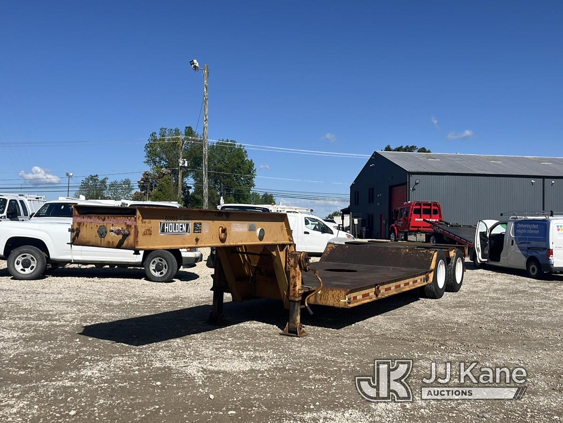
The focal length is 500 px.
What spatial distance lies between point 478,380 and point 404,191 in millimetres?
35426

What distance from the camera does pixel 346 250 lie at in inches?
436

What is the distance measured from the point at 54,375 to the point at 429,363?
417 centimetres

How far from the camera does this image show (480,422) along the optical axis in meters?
4.21

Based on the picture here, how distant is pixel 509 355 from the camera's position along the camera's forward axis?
628cm

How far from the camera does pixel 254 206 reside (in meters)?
18.7

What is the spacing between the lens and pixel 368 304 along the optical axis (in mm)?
9781

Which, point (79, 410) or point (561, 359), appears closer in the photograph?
point (79, 410)

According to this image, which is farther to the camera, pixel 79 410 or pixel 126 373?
pixel 126 373

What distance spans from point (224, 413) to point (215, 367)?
4.16 feet

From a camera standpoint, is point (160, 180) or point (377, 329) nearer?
point (377, 329)

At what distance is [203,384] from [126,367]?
1.03 m

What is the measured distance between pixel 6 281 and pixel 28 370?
7704 mm

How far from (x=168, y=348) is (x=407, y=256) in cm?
578

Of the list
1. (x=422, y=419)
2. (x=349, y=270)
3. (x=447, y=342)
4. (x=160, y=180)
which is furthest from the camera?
(x=160, y=180)

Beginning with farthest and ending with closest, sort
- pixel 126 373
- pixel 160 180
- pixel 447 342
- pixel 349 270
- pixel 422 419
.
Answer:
pixel 160 180 > pixel 349 270 > pixel 447 342 > pixel 126 373 > pixel 422 419

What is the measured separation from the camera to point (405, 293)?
432 inches

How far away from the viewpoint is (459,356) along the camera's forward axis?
6180 millimetres

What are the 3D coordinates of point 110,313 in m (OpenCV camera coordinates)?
(-2.90, 1.73, 8.49)

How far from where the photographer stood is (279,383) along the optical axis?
5051 millimetres

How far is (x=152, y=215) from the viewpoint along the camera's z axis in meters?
5.24

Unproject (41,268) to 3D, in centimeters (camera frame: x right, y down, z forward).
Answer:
(-590, 139, 1224)

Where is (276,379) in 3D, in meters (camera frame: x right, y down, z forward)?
(-0.05, 1.74, 5.18)
